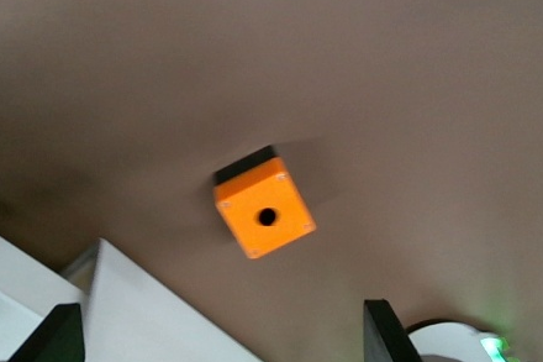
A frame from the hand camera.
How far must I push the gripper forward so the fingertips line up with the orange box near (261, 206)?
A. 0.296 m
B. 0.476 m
A
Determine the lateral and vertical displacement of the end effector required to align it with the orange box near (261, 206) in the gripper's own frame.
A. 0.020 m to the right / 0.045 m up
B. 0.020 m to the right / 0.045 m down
B
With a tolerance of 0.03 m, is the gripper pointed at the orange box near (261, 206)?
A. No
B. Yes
A
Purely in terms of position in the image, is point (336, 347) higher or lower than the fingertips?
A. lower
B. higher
A
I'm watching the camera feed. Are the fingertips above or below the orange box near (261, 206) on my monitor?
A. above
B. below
B
